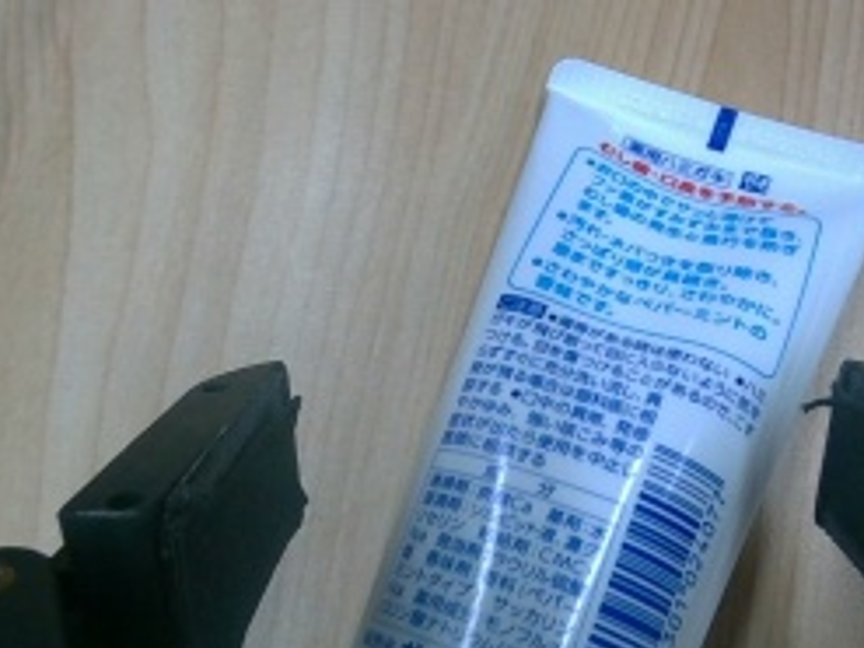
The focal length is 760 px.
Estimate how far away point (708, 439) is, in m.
0.111
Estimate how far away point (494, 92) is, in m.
0.143
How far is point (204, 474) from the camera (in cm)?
7.6
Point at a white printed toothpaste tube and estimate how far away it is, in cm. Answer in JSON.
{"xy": [606, 509], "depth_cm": 10.7}
